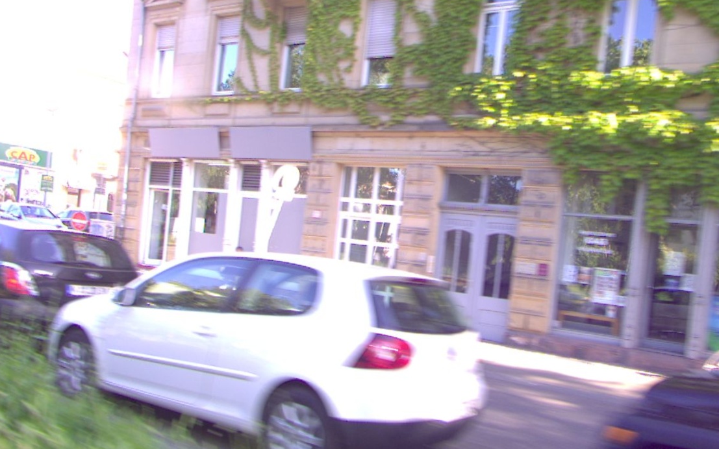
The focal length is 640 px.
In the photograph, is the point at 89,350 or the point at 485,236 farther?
the point at 485,236

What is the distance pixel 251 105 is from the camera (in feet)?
56.9

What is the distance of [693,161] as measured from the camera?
10198 mm

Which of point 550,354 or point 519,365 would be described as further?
point 550,354

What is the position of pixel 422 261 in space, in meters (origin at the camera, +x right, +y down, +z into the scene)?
(1.36, 0.77, 13.64)

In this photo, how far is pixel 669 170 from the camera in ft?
34.2

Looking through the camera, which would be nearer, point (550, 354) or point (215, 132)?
point (550, 354)

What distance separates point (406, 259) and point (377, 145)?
2.63 metres

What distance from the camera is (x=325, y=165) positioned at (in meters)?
15.5

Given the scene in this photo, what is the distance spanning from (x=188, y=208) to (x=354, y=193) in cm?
582

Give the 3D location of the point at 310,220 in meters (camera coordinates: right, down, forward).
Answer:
(-1.13, -0.08, 15.66)

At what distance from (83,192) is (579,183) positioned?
48022 mm

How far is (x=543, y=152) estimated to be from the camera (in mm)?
12074

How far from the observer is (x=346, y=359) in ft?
13.6

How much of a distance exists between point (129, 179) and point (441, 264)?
1095 cm

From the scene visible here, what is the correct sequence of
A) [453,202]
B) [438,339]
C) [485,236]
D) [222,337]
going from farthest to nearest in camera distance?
1. [453,202]
2. [485,236]
3. [222,337]
4. [438,339]

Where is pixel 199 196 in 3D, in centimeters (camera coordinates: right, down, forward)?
(-445, -71, 1916)

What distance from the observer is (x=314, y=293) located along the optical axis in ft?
16.2

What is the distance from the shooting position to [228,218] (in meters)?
17.6

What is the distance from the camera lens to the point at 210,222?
71.3 feet

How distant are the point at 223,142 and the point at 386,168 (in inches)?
205

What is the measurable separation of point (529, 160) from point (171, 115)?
36.9 feet

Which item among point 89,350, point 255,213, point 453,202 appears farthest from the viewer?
point 255,213
